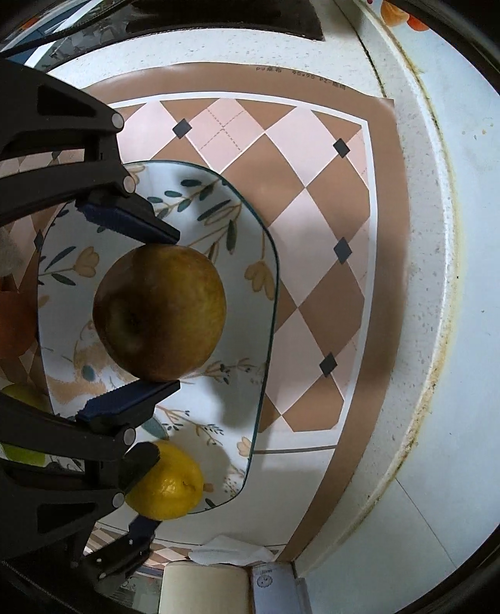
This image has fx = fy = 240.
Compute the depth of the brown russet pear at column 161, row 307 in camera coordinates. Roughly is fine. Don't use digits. Eight centimetres
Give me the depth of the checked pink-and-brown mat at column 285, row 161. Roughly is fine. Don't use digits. Fourteen centimetres
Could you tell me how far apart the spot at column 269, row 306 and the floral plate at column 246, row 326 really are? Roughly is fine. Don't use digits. Two centimetres
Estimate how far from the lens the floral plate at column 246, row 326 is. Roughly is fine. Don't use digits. Fourteen centimetres
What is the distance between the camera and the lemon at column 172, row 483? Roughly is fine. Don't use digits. Eleven centimetres
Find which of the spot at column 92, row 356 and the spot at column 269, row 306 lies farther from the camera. The spot at column 92, row 356
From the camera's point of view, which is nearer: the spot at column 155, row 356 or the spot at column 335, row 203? The spot at column 155, row 356
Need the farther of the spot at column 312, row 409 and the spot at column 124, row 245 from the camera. The spot at column 312, row 409
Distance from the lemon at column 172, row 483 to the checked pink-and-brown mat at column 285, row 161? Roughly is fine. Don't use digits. Twenty-two centimetres
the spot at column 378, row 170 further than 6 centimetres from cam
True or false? True
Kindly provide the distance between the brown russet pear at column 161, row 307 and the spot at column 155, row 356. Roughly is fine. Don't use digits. Two centimetres
